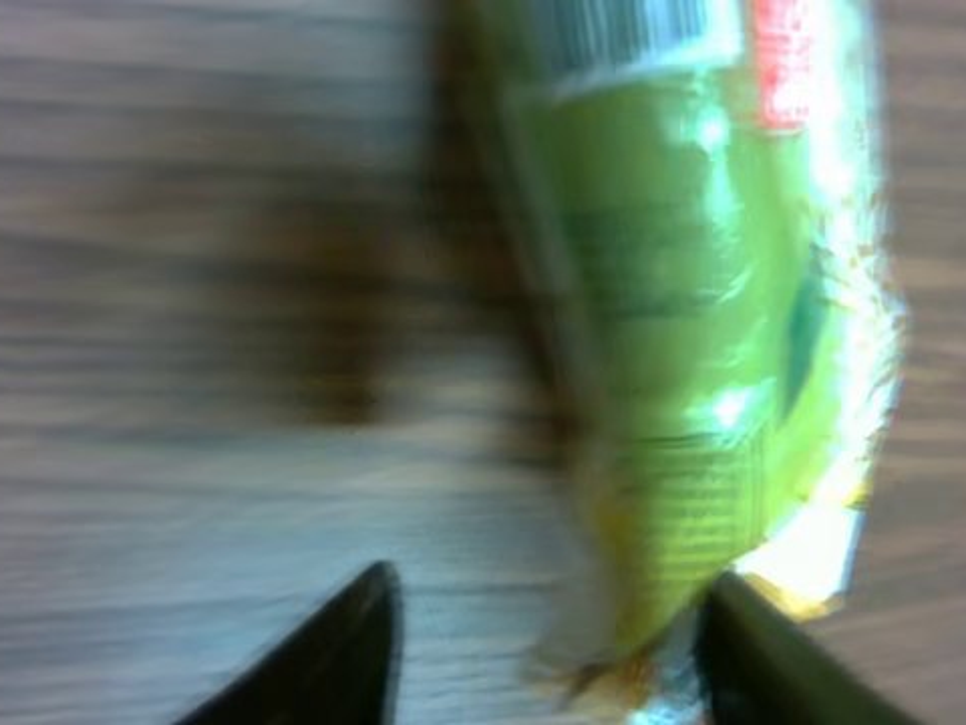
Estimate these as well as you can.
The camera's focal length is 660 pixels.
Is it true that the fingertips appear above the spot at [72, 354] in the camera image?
No.
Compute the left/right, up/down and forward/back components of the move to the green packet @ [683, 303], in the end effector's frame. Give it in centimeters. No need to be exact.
Right 2 centimeters, up 4 centimeters and forward 1 centimeter.
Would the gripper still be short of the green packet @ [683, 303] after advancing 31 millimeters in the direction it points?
No.
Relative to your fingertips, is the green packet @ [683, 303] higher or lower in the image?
The green packet @ [683, 303] is higher in the image.
